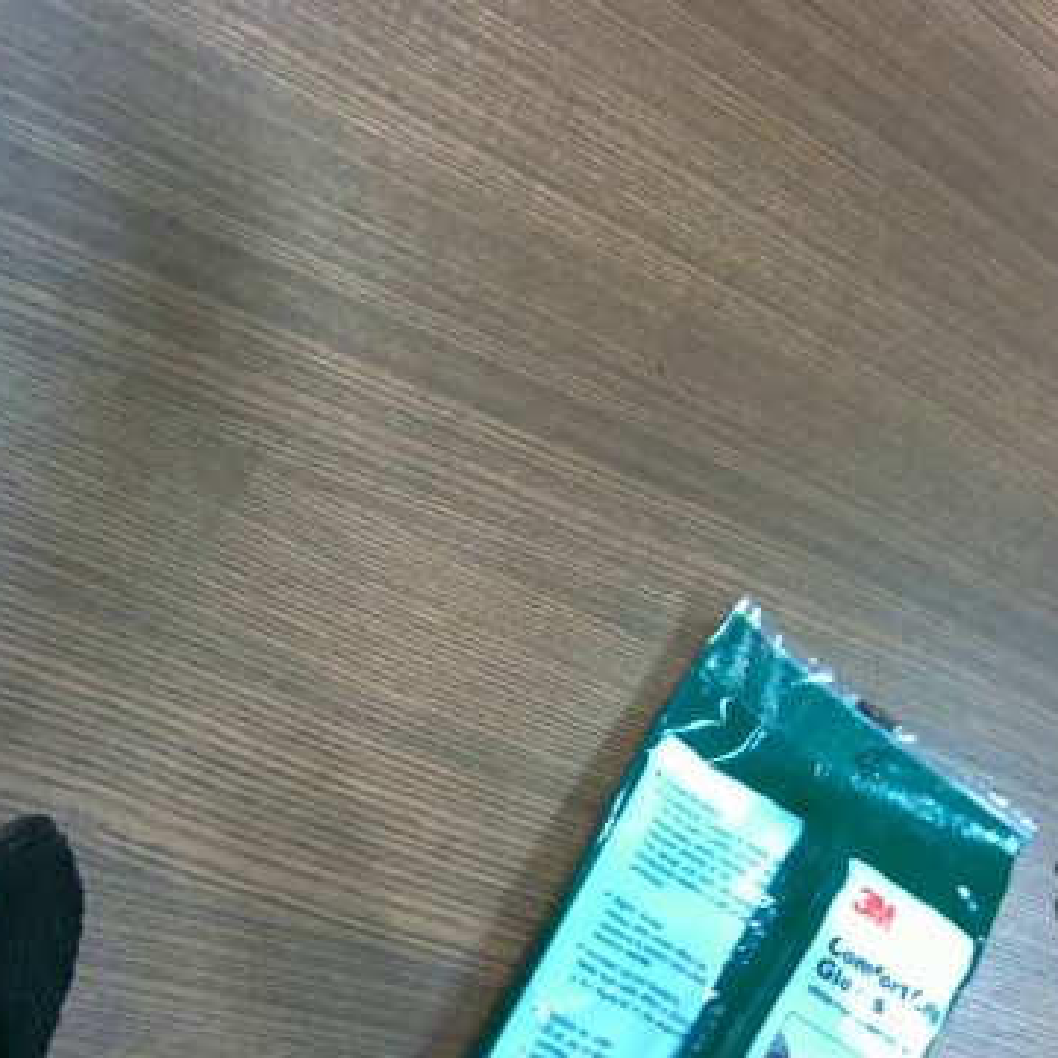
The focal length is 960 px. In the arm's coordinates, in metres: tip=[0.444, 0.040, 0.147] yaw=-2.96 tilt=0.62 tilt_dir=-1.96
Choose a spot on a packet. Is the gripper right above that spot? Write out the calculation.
Packet: pixel (780, 909)
Going straight down, the gripper lands at: (341, 696)
Gap right in the image ≈ 0.124 m
Gap up in the image ≈ -0.062 m
Image right, in the arm's axes = (cos(yaw), sin(yaw)) = (cos(-2.96), sin(-2.96)) = (-0.984, -0.181)
Image up, in the arm's axes = (-sin(yaw), cos(yaw)) = (0.181, -0.984)
Move = gap right · image right + gap up · image up = 0.124 · (-0.984, -0.181) + (-0.062) · (0.181, -0.984) = (-0.133, 0.039) m
Target = tip + move = (0.444, 0.040) + (-0.133, 0.039) = (0.311, 0.079) m
Length of the move = √((-0.133)² + 0.039²) = 0.139 m
Lined up (within 0.02 m)? 0.139 ≥ 0.02, so no
